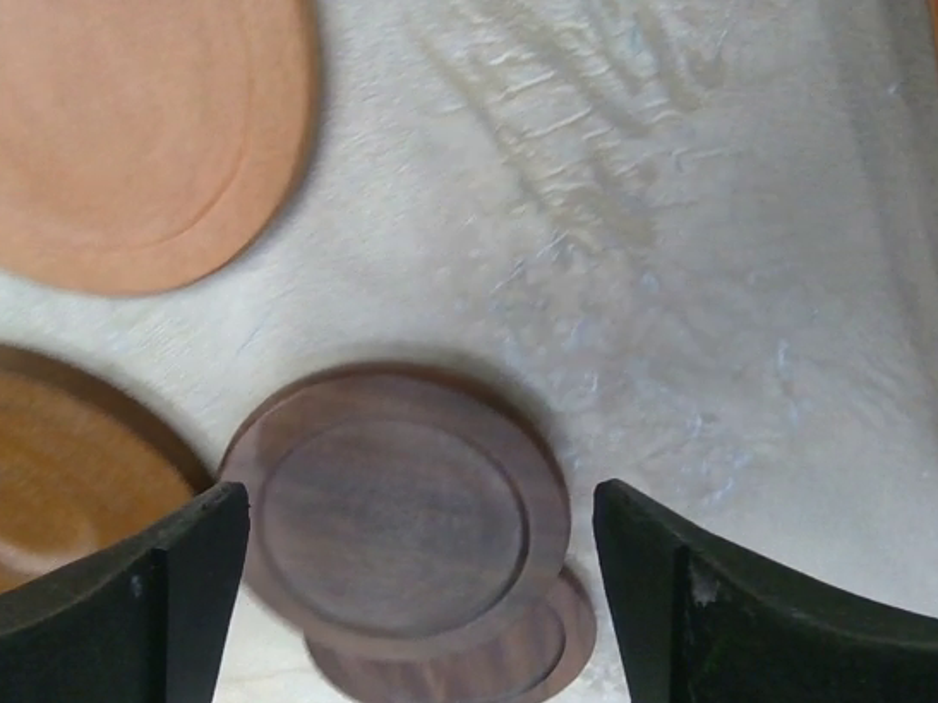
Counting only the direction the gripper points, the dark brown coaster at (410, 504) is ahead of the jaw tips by 0.9 centimeters.
